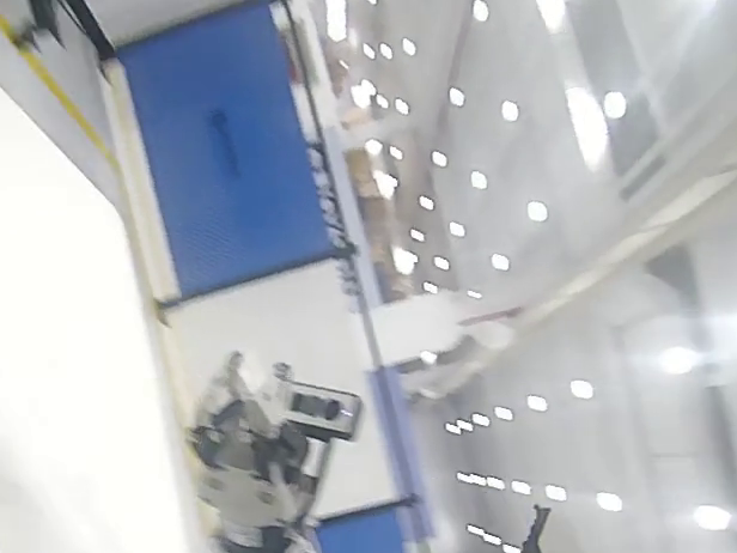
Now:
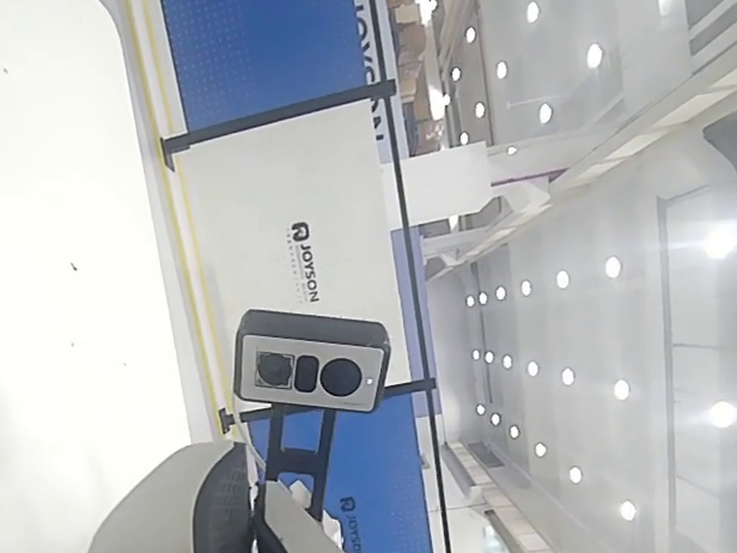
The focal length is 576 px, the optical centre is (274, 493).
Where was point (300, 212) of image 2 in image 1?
[282, 355]
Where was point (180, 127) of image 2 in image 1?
[173, 291]
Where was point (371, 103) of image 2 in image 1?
[337, 263]
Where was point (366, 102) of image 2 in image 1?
[333, 262]
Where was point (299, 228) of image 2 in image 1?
[281, 367]
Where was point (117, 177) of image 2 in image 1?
[117, 323]
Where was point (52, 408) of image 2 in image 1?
[61, 488]
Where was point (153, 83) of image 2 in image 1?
[152, 257]
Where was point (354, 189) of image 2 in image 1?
[332, 334]
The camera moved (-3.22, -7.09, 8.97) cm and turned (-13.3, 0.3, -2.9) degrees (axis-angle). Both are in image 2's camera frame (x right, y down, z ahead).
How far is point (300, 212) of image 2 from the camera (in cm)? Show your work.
Same point in image 1: (282, 355)
Lens distortion: small
Corrected for the turn = (282, 355) rotated by (13.3, -0.3, 2.9) degrees = (291, 203)
Disparity in x = 291 - 300 = -9 px, too small to triangulate
Estimated depth ≈ 284.0 cm
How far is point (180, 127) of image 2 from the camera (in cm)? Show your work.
Same point in image 1: (173, 291)
Lens distortion: too large to triangulate
Estimated depth ≈ 280.3 cm
